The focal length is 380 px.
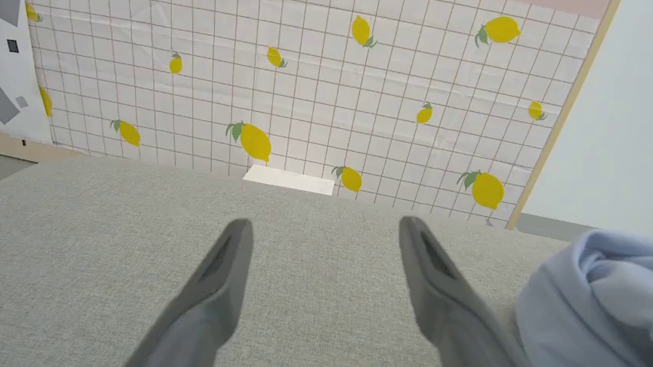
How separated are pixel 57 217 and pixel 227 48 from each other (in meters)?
0.636

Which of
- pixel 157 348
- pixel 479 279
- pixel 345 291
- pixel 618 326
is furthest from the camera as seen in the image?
pixel 479 279

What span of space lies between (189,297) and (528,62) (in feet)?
2.990

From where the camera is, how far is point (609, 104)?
3.294 feet

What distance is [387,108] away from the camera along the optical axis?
881 millimetres

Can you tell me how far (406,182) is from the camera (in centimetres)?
95.6

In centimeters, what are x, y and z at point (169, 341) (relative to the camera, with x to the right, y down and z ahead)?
(-2.9, 2.9, 6.6)

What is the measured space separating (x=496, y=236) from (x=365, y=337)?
0.244 m

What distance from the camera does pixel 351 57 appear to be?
2.760ft

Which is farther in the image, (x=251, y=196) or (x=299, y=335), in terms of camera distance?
(x=251, y=196)

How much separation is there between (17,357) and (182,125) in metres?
0.816

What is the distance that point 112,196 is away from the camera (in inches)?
14.15

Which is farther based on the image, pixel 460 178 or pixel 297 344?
pixel 460 178

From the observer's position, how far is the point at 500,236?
1.398 ft

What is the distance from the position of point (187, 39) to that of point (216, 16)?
0.284 feet

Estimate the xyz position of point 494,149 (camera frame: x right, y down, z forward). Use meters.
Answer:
(0.395, -0.080, 0.898)

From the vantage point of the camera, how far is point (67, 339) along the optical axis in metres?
0.209

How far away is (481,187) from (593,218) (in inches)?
19.19

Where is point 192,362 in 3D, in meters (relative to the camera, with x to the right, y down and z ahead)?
(-0.025, 0.033, 0.067)

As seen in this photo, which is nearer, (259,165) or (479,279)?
(479,279)

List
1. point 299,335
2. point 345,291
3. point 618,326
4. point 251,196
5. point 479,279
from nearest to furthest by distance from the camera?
point 618,326 < point 299,335 < point 345,291 < point 479,279 < point 251,196

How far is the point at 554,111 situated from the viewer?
2.786ft

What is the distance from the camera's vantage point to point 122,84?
2.993 feet
